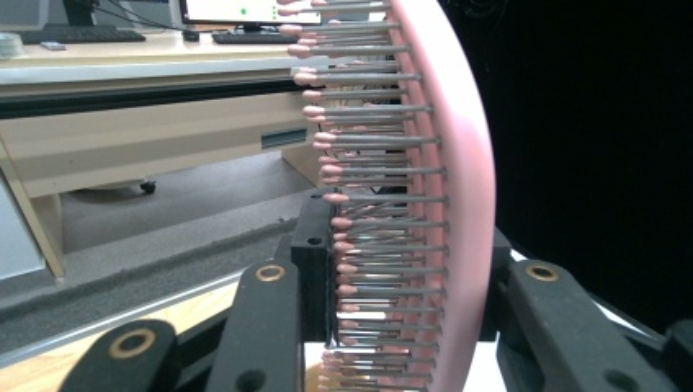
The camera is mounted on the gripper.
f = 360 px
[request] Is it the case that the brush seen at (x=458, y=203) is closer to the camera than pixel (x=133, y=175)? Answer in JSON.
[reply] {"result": true}
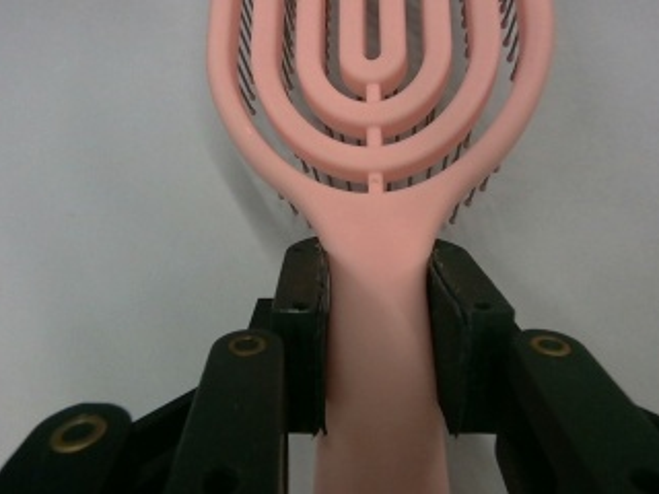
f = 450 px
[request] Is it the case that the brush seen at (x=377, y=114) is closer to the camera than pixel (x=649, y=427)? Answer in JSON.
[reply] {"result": false}
